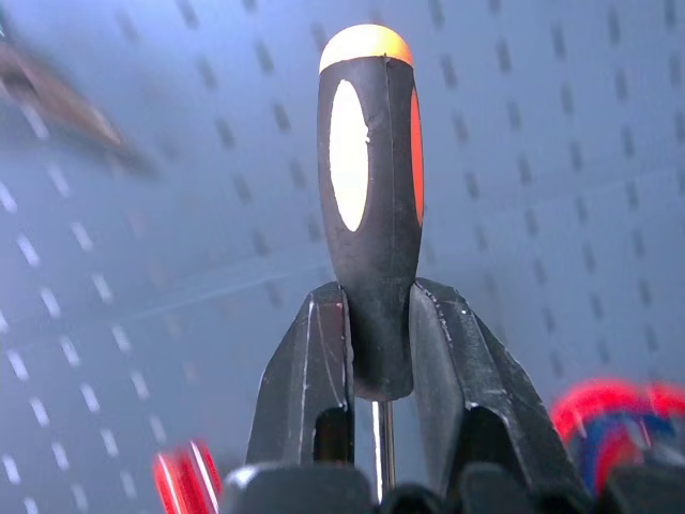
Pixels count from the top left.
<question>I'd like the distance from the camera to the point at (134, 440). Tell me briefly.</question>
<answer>The camera is separated from the point at (134, 440) by 203 millimeters.</answer>
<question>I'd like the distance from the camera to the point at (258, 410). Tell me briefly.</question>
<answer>The camera is separated from the point at (258, 410) by 67 millimeters.</answer>
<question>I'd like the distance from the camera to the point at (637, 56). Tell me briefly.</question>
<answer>The camera is separated from the point at (637, 56) by 193 millimeters.</answer>
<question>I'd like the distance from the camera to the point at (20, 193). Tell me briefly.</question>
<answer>The camera is separated from the point at (20, 193) by 188 millimeters.</answer>
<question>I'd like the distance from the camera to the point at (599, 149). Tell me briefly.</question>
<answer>The camera is separated from the point at (599, 149) by 198 millimeters.</answer>
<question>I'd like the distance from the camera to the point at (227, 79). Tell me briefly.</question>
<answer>The camera is separated from the point at (227, 79) by 186 millimeters.</answer>
